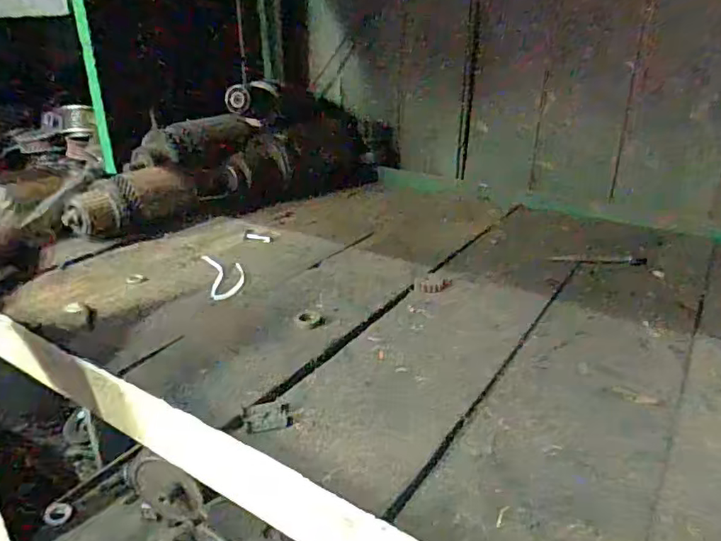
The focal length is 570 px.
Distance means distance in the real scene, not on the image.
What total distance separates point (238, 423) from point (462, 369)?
12.8cm

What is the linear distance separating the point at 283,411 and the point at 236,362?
0.056 m

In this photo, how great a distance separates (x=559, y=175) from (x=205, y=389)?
48.5 centimetres

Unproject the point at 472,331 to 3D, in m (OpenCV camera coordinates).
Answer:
(0.072, 0.039, 0.364)

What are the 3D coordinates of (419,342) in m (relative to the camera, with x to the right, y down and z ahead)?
(0.037, 0.045, 0.352)

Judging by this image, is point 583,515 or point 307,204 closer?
point 583,515

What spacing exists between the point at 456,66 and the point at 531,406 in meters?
0.488

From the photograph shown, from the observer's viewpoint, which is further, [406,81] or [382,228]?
[406,81]

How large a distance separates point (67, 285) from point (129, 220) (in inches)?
4.09

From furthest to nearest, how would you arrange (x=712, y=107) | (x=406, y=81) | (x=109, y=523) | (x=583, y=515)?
(x=406, y=81) > (x=109, y=523) > (x=712, y=107) > (x=583, y=515)

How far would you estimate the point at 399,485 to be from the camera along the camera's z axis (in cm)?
24.4

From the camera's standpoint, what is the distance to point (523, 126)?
651 mm

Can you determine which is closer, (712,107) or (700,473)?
(700,473)

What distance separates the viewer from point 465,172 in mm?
694

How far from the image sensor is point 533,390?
12.24 inches

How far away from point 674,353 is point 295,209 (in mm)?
400

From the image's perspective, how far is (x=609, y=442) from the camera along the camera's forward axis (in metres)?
0.273

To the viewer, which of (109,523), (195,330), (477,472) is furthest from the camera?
(109,523)

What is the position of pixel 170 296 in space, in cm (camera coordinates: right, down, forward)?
(-14.1, 1.9, 41.9)

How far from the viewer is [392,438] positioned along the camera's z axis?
0.901ft

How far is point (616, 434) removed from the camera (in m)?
0.277

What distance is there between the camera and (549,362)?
336mm

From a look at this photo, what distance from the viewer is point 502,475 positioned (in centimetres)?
25.4
